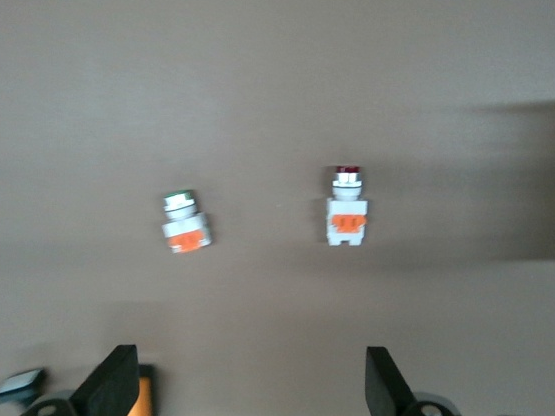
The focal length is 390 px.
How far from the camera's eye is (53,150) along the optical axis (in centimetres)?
41.8

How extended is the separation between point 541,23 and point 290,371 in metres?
0.463

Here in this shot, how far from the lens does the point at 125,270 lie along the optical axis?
44.1 cm

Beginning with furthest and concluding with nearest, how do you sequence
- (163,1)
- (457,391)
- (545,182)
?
(457,391), (545,182), (163,1)

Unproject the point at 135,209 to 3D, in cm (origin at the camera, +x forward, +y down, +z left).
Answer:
(42.9, 0.2, 15.8)

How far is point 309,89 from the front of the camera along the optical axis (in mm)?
407

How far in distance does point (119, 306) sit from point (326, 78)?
1.137ft

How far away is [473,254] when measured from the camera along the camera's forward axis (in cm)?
43.6

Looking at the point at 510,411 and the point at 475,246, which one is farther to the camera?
the point at 510,411

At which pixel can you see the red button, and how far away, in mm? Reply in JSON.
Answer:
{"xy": [348, 208], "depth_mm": 401}

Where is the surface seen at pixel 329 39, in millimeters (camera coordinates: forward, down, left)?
(399, -171, -53)

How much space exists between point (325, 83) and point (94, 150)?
257 millimetres

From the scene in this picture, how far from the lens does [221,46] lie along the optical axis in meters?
0.400

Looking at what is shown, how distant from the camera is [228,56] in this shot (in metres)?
0.402

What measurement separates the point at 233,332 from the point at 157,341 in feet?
0.303

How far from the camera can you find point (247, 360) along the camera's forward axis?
0.460 m

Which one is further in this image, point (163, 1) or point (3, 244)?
point (3, 244)

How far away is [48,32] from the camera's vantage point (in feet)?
1.305
